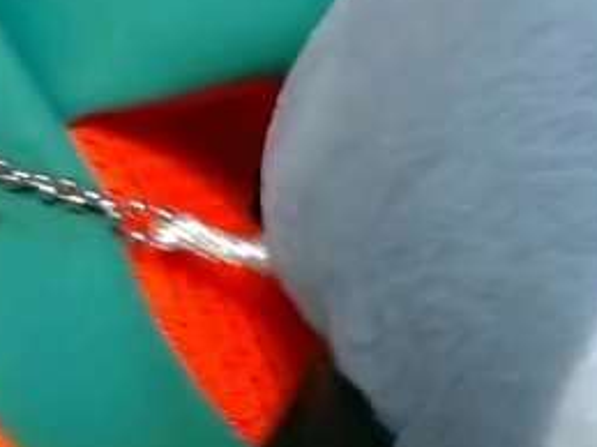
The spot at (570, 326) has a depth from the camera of 3.5 in.
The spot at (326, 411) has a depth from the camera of 4.0 in.
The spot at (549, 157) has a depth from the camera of 3.6 in.
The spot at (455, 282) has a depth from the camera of 3.8 in.
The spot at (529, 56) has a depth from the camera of 3.6 in.
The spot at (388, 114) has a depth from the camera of 4.1 in.
